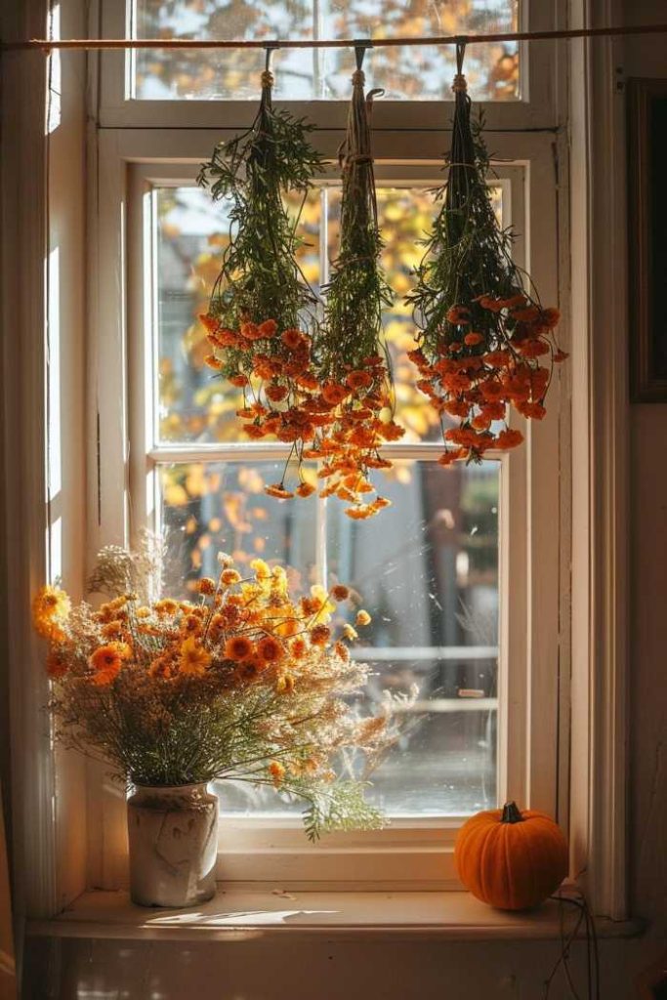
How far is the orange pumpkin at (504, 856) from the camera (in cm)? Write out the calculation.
Edges: (454, 856), (568, 856)
True span ≈ 20.8 cm
Span in the image = 568 - 454 = 114 px
Focal length ≈ 950 px
Distance from the camera = focal length · true span / span in the image = 950 · 20.8 / 114 = 173.3 cm
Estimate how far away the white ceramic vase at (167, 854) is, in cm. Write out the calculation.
Edges: (173, 787), (172, 909)
True span ≈ 22.9 cm
Span in the image = √((173 - 172)² + (909 - 787)²) = 122 px
Distance from the camera = focal length · true span / span in the image = 950 · 22.9 / 122 = 178.3 cm
